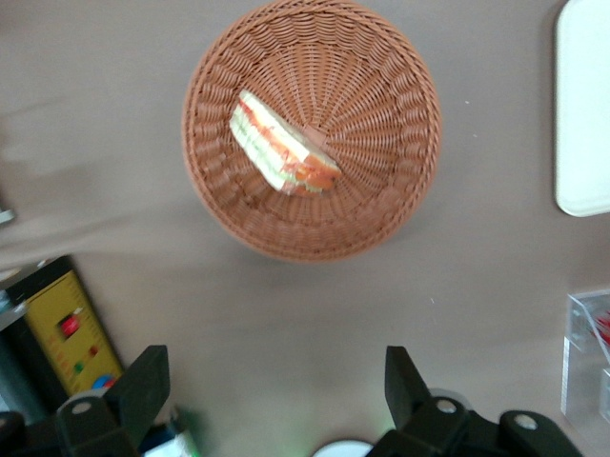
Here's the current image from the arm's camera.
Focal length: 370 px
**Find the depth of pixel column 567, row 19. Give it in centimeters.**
41.6

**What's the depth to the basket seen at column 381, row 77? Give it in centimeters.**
43.3

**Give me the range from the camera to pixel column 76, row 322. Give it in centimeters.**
50.5

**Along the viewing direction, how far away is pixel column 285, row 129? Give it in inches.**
14.9

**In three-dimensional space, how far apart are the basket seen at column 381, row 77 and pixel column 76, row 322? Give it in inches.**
20.2

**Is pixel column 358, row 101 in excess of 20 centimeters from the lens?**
yes

